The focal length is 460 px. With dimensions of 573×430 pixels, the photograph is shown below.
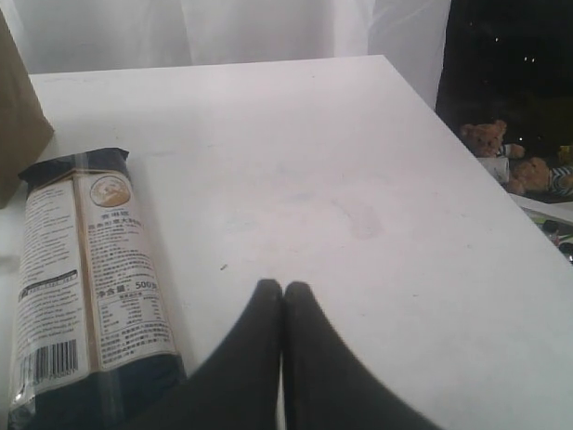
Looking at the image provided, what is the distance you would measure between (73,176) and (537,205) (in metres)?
0.88

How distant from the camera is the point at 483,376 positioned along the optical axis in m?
0.28

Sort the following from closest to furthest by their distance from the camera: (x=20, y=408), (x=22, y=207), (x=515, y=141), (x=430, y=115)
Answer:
(x=20, y=408) → (x=22, y=207) → (x=430, y=115) → (x=515, y=141)

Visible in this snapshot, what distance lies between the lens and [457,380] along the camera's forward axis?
281mm

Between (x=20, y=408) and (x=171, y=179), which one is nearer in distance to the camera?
(x=20, y=408)

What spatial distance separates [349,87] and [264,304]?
0.56 m

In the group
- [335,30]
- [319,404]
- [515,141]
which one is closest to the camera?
[319,404]

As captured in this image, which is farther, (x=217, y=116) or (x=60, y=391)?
(x=217, y=116)

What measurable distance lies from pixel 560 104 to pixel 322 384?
2.27m

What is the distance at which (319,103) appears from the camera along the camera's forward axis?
58.5cm

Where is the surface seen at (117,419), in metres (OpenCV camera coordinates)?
(-0.087, 0.105, 0.242)

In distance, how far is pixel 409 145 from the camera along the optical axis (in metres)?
0.50

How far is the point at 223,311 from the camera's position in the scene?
1.057ft

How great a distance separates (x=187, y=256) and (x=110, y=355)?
0.11 meters

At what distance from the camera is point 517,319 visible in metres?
0.32

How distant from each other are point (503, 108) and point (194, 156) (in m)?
1.83

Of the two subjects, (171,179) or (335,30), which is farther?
(335,30)

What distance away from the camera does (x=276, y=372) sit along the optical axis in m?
0.08

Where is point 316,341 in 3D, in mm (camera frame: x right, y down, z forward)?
(6, 24, 88)

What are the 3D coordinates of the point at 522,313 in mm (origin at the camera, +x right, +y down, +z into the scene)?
(161, 67, 319)

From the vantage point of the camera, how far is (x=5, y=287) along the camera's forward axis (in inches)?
13.44

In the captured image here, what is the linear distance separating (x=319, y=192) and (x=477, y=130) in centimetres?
123.8

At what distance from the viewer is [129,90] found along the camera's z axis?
24.33 inches
